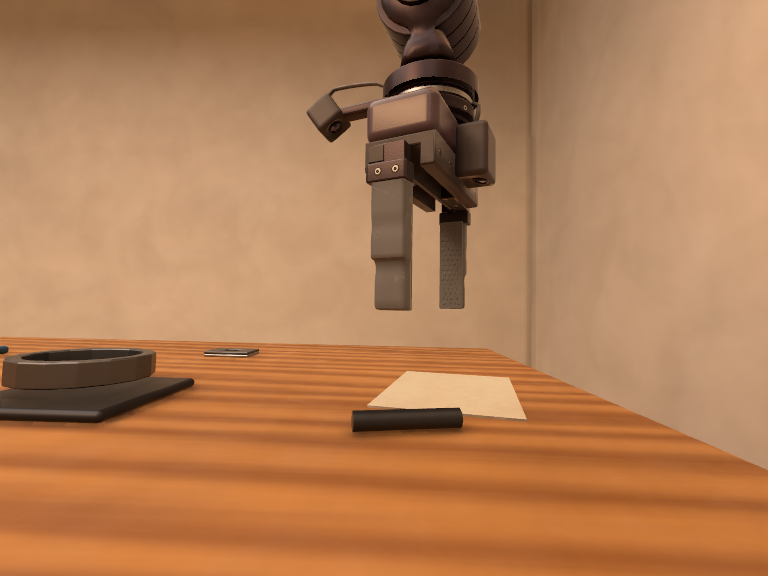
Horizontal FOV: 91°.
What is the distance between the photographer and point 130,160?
7.813 feet

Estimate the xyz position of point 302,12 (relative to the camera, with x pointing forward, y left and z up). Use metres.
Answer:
(2.408, 0.521, 1.761)

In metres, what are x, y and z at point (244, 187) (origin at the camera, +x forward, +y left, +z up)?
(2.357, 0.873, 0.629)

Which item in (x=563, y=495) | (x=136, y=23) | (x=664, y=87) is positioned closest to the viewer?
(x=563, y=495)

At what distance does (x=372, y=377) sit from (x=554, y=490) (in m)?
0.320

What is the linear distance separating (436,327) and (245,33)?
7.301ft

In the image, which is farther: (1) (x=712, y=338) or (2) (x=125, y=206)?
(2) (x=125, y=206)

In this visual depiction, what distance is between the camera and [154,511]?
0.168 m

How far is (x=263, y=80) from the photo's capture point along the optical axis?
2.390m

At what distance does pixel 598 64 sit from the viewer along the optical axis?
62.06 inches

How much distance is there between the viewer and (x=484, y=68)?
2364mm

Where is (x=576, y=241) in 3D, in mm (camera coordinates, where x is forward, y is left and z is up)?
(1733, -886, 214)

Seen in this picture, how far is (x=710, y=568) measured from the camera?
0.139 meters

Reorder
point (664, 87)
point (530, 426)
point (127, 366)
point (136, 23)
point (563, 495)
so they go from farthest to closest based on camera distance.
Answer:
1. point (136, 23)
2. point (664, 87)
3. point (127, 366)
4. point (530, 426)
5. point (563, 495)

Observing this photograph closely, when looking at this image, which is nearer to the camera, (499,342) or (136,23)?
(499,342)

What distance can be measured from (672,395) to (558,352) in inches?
30.36

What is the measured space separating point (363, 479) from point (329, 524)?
44mm

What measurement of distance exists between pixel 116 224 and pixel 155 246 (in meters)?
0.288

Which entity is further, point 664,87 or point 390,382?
point 664,87

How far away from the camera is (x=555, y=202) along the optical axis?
6.456 ft

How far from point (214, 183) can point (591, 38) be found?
2138mm

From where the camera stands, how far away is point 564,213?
1.861m

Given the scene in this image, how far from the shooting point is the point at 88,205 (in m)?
2.372
